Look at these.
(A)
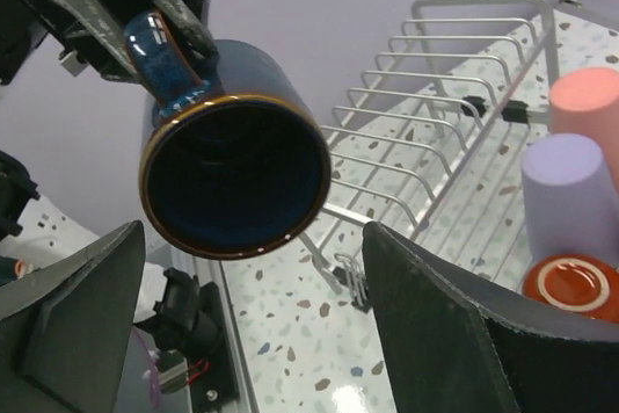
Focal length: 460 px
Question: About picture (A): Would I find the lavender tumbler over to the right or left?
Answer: right

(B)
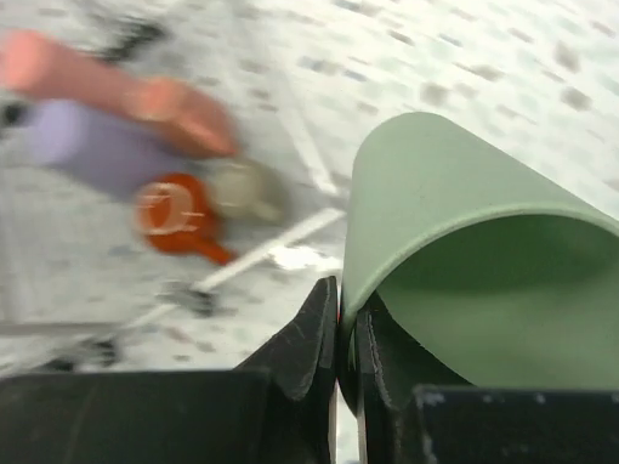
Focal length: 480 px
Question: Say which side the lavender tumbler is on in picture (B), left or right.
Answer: left

